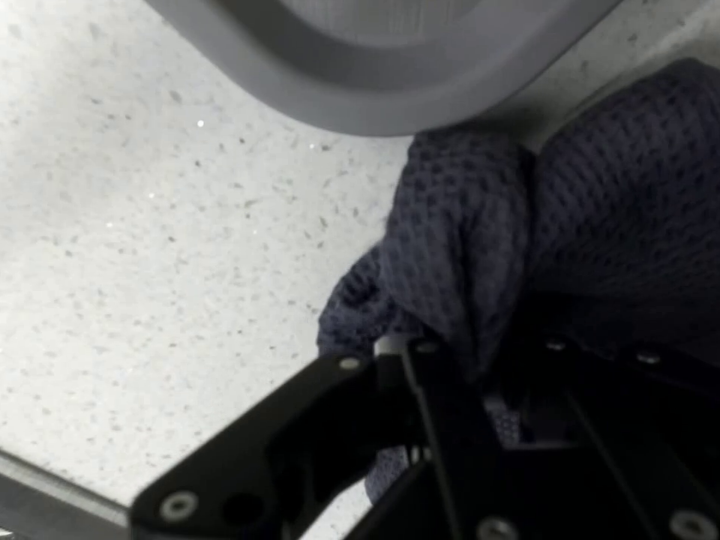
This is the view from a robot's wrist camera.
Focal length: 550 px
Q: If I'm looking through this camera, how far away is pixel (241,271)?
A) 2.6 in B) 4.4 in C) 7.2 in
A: C
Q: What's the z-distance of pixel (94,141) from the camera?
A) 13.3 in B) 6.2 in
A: B
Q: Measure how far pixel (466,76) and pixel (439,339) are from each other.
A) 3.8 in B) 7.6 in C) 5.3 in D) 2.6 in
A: D
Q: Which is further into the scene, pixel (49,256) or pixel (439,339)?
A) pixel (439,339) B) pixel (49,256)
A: B
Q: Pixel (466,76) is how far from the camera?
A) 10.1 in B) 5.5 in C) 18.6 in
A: B
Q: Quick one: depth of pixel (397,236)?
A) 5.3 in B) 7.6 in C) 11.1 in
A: A
